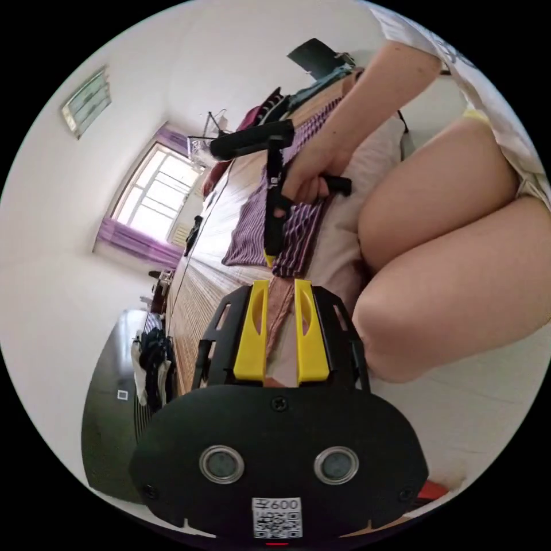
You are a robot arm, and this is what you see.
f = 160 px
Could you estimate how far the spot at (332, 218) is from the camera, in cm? 23.5cm
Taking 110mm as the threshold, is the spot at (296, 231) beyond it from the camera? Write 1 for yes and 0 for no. 1
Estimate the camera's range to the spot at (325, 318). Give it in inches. 3.5in
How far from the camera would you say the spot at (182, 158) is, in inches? 117.9in
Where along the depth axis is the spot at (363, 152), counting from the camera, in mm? 230mm
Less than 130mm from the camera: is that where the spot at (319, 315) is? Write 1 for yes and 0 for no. 1
